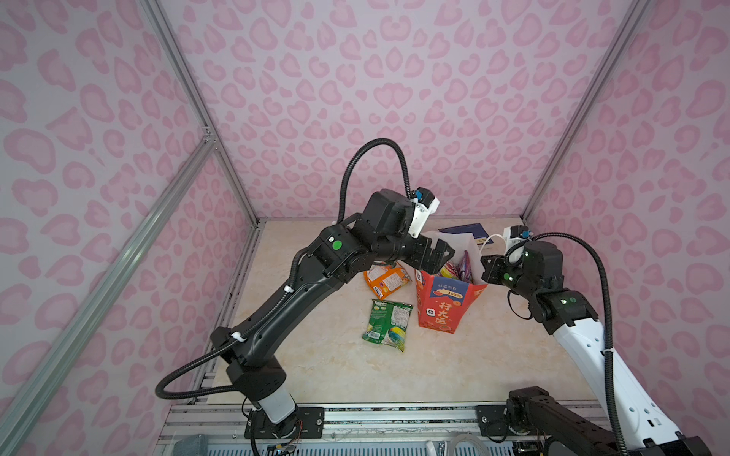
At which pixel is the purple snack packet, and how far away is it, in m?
(464, 271), 0.843 m
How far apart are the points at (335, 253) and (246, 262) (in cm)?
82.1
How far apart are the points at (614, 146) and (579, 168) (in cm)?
13.7
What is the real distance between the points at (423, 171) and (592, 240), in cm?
60.7
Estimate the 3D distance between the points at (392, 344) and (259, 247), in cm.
65.0
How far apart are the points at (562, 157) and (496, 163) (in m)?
0.22
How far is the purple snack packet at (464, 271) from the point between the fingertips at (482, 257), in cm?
9.3
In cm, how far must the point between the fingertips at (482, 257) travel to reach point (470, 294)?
10.4
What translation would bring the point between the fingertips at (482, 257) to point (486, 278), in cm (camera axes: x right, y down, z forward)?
-2.7, 4.4, -9.8
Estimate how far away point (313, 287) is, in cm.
41.5
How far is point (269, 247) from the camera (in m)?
1.13
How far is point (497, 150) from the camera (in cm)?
103.0
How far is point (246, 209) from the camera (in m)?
1.18
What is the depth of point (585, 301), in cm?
51.0
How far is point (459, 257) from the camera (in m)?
0.91
